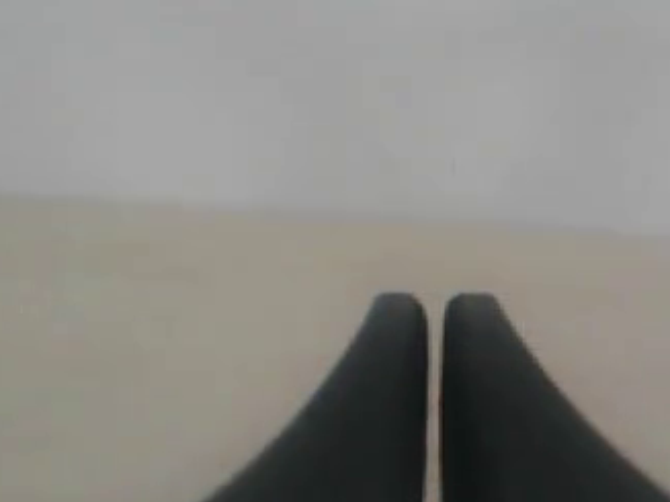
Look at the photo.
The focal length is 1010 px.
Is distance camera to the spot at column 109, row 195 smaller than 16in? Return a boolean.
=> false
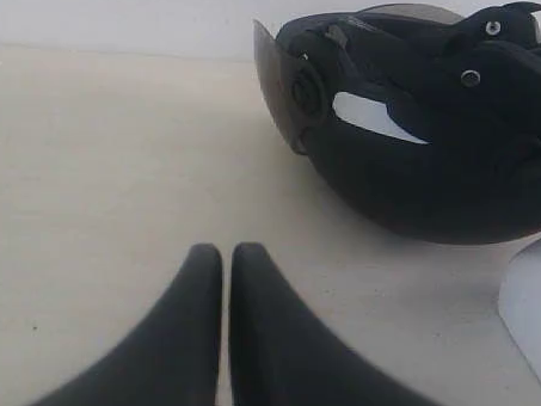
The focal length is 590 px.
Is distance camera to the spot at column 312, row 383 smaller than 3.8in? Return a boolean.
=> true
